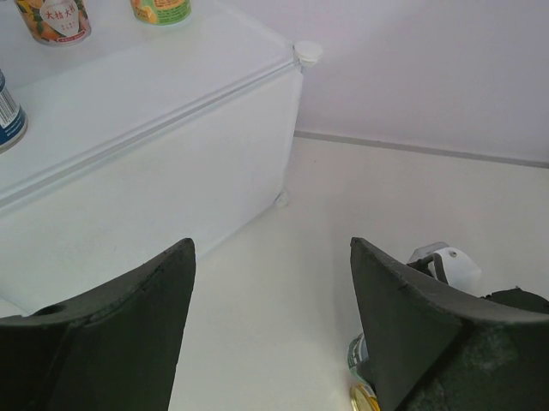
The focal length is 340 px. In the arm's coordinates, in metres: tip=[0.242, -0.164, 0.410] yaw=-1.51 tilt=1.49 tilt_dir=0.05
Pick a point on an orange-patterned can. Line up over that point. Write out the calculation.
Orange-patterned can: at (56, 21)
Where the gripper would land: (239, 380)
Gap right in the picture: about -0.230 m
Gap up in the picture: about 0.307 m
Picture right, in the arm's axes = (cos(yaw), sin(yaw)) = (cos(-1.51), sin(-1.51)) = (0.061, -0.998)
Picture up, in the arm's axes = (-sin(yaw), cos(yaw)) = (0.998, 0.061)
Move = gap right * picture right + gap up * picture up = -0.230 * (0.061, -0.998) + 0.307 * (0.998, 0.061) = (0.292, 0.248) m
Goal = tip + move = (0.242, -0.164) + (0.292, 0.248) = (0.534, 0.084) m
Distance to move = sqrt(0.292^2 + 0.248^2) = 0.383 m
Lined up before moving (within 0.02 m)? 0.383 >= 0.02, so no
